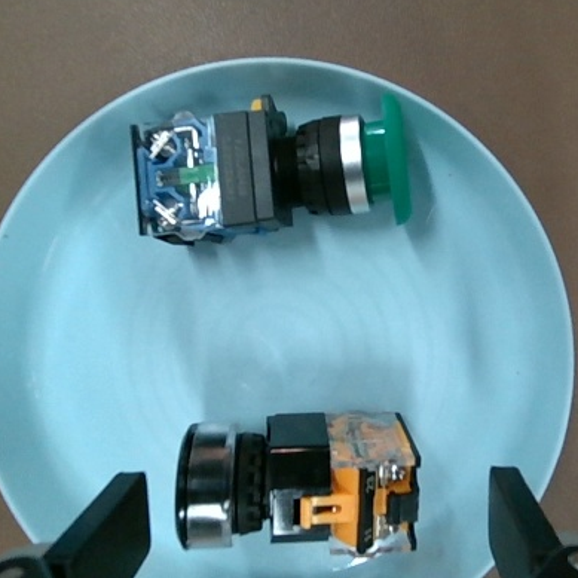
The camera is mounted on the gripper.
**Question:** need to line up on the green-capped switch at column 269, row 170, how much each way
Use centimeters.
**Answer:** 1.4 centimeters left; 8.8 centimeters up

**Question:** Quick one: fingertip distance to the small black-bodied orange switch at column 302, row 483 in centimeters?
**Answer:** approximately 0.9 centimeters

